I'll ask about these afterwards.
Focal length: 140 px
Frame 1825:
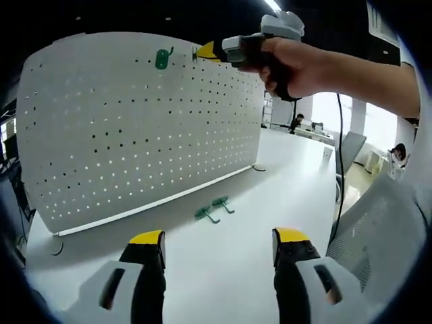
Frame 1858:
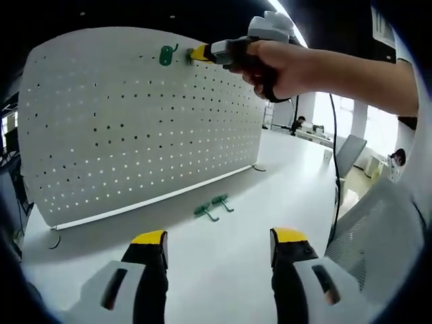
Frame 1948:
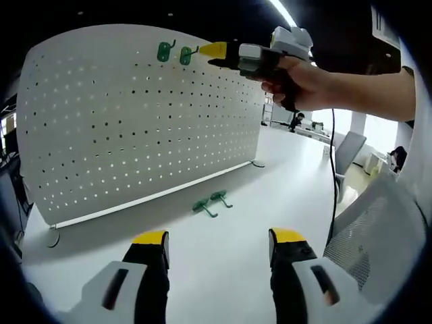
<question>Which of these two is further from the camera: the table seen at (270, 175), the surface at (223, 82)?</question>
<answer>I'd go with the table seen at (270, 175).</answer>
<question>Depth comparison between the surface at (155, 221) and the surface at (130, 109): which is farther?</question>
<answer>It's the surface at (155, 221).</answer>
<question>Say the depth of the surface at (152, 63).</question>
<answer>Roughly 0.194 m.</answer>
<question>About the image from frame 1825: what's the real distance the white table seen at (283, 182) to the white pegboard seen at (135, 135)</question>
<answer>The distance is about 0.457 m.</answer>
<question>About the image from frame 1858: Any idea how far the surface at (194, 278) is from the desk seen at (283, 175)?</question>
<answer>That's roughly 0.476 m.</answer>
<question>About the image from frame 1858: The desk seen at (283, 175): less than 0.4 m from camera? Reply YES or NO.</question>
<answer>NO</answer>
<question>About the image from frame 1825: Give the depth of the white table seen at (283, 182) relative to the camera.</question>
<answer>Roughly 0.455 m from the viewpoint.</answer>
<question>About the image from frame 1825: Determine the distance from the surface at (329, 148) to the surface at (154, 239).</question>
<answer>About 1.046 m.</answer>
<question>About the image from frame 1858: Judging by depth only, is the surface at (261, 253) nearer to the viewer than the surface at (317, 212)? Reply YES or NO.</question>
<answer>YES</answer>
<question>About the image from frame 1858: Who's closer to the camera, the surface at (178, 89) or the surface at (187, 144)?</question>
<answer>It's the surface at (178, 89).</answer>
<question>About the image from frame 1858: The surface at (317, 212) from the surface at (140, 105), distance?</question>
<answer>It's about 0.482 m.</answer>
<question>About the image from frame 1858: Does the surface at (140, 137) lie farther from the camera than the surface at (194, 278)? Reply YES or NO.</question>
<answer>YES</answer>
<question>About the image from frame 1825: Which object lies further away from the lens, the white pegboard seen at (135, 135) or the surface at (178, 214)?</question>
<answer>The surface at (178, 214) is further away.</answer>
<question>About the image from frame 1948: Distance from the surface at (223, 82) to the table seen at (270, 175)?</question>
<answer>About 0.335 m apart.</answer>
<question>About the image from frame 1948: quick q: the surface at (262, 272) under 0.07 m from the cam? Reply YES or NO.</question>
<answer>NO</answer>
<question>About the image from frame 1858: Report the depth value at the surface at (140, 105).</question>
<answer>Its depth is about 0.213 m.</answer>
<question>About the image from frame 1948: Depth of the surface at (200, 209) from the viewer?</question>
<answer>About 0.293 m from the camera.</answer>
